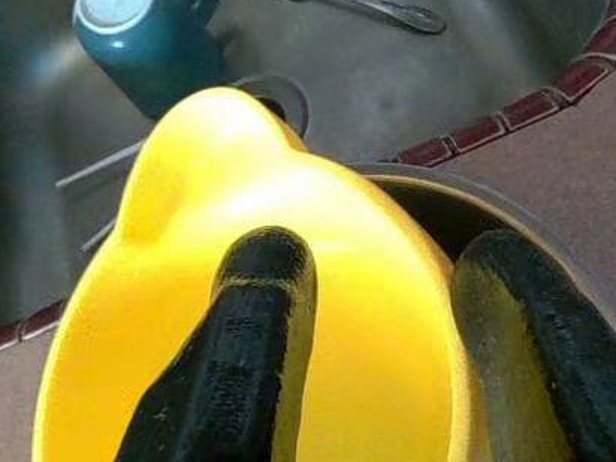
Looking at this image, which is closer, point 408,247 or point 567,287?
point 567,287

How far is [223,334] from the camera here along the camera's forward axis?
0.237ft

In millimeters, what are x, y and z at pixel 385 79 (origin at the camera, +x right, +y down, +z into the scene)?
(53, -103, 412)

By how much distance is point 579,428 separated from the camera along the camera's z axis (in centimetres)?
5.9

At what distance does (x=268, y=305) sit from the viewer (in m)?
0.08

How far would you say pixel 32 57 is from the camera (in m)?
0.46

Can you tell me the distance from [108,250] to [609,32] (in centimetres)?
18.6

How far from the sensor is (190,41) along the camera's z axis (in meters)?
0.41

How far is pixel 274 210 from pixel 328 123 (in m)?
0.27

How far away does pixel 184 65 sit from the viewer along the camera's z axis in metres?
0.41

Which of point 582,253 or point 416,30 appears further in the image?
point 416,30

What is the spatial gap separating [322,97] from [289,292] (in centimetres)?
35.5

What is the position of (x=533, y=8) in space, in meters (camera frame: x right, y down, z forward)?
(0.136, -0.134, 0.355)

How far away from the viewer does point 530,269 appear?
0.270ft

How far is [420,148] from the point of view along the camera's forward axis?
0.22 m

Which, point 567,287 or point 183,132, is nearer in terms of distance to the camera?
point 567,287

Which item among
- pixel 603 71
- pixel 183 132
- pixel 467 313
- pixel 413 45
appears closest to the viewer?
pixel 467 313

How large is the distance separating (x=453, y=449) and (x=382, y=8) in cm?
38.4

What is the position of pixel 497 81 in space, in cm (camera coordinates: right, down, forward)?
(12.2, -9.6, 38.3)

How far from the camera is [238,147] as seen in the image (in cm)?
16.6

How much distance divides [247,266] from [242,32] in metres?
0.41

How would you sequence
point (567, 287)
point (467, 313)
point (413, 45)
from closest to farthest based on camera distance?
point (567, 287) → point (467, 313) → point (413, 45)

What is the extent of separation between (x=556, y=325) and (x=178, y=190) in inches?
5.00
